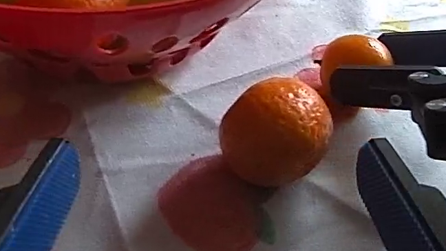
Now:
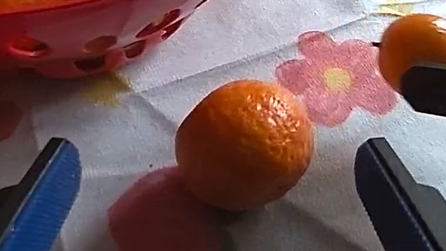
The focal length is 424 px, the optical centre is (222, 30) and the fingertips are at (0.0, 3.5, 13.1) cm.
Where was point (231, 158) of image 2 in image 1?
[269, 139]
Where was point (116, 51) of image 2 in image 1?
[162, 57]
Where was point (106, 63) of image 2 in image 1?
[151, 68]
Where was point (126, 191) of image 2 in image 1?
[172, 176]
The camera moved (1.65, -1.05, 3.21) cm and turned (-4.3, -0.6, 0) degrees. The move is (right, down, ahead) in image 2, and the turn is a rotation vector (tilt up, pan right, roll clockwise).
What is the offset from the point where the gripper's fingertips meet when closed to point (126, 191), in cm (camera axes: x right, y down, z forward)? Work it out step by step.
In image 1: (172, 176)
Lens distortion: too large to triangulate
Estimated depth ≈ 14.8 cm
Right of the camera ≈ -3.6 cm
Down from the camera ≈ 6.0 cm
Offset = (right, down, depth) - fingertips = (-3.6, 6.0, 14.8) - (0.0, 3.5, 13.1) = (-3.6, 2.5, 1.7) cm
Between the fingers? no
